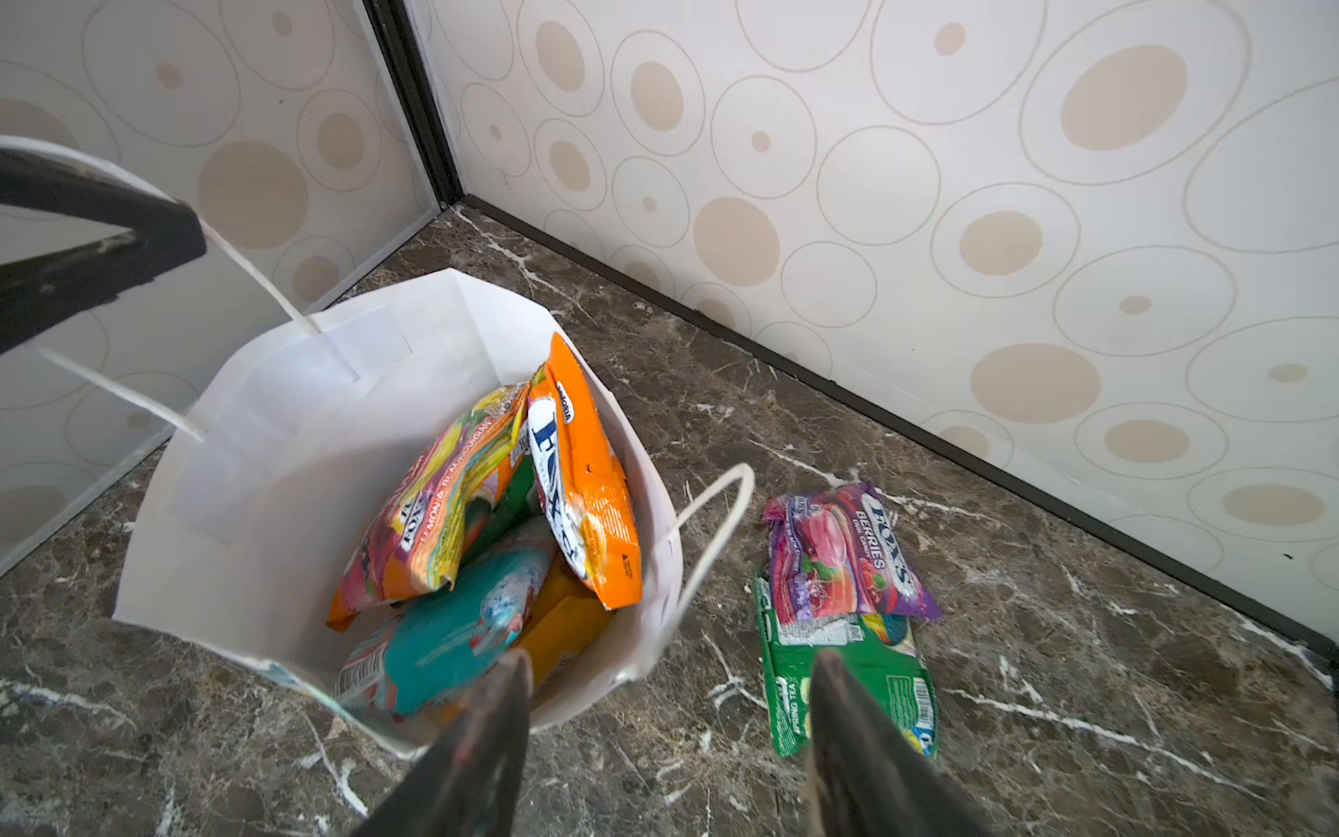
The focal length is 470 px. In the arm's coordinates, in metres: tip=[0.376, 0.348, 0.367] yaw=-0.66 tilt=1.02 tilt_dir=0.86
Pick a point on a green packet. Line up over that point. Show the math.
Green packet: at (787, 681)
Spot straight below the gripper: (636, 713)
Offset right in the image ≈ 0.124 m
Offset up in the image ≈ 0.019 m
Image right, in the arm's axes = (cos(yaw), sin(yaw)) = (cos(-0.66), sin(-0.66)) = (0.790, -0.613)
Image up, in the arm's axes = (-sin(yaw), cos(yaw)) = (0.613, 0.790)
Move = offset right * image right + offset up * image up = 0.124 * (0.790, -0.613) + 0.019 * (0.613, 0.790) = (0.110, -0.061) m
New position = tip + move = (0.376, 0.348) + (0.110, -0.061) = (0.486, 0.287) m
Distance to move = sqrt(0.110^2 + (-0.061)^2) = 0.126 m
Already lined up (within 0.02 m)? 0.126 >= 0.02, so no
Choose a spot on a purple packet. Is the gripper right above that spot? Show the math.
Purple packet: at (841, 559)
Spot straight below the gripper: (636, 713)
Offset right in the image ≈ 0.179 m
Offset up in the image ≈ 0.107 m
Image right, in the arm's axes = (cos(yaw), sin(yaw)) = (cos(-0.66), sin(-0.66)) = (0.790, -0.613)
Image up, in the arm's axes = (-sin(yaw), cos(yaw)) = (0.613, 0.790)
Move = offset right * image right + offset up * image up = 0.179 * (0.790, -0.613) + 0.107 * (0.613, 0.790) = (0.207, -0.025) m
New position = tip + move = (0.376, 0.348) + (0.207, -0.025) = (0.583, 0.323) m
Distance to move = sqrt(0.207^2 + (-0.025)^2) = 0.209 m
Lined up (within 0.02 m)? 0.209 >= 0.02, so no
